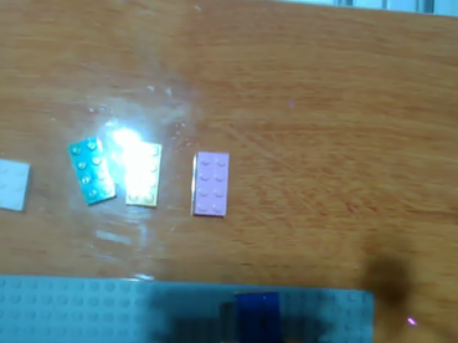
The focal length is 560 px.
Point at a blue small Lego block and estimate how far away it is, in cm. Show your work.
Location: (88, 157)
Edge pixels: (83, 141), (102, 200)
Size in pixels = √((102 − 83)² + (200 − 141)²) = 62 px
True size ≈ 3.1 cm
Depth = focal length × true size / size in pixels = 560 × 3.1 / 62 = 28.0 cm
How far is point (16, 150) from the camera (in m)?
0.292
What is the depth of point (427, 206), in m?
0.303
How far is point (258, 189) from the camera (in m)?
0.298
